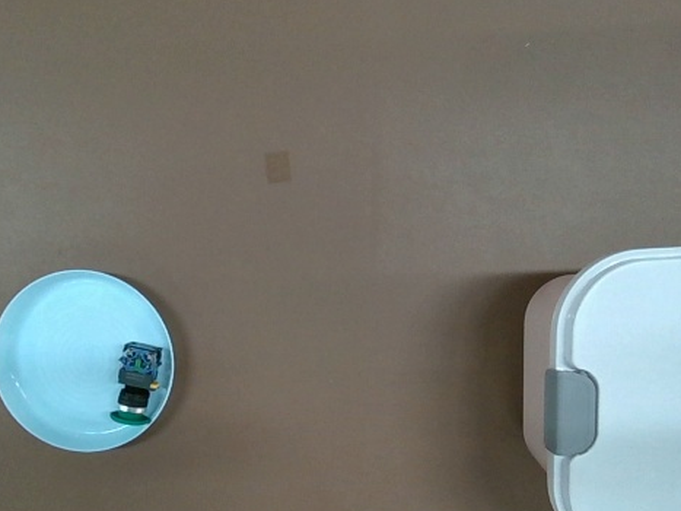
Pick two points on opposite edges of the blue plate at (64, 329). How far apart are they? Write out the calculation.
Physical span ≈ 18.2 cm
Edges: (20, 423), (145, 298)
Span in pixels = √((145 − 20)² + (423 − 298)²) = 177 px
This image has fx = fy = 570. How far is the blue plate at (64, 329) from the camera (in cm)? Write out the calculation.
Distance from the camera = focal length × physical span / span in pixels = 570 × 18.2 / 177 = 58.6 cm
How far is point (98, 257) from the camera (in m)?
0.571
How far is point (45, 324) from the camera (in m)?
0.578
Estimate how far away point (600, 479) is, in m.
0.422
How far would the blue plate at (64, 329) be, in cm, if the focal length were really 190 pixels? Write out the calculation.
Distance from the camera = focal length × physical span / span in pixels = 190 × 18.2 / 177 = 19.5 cm
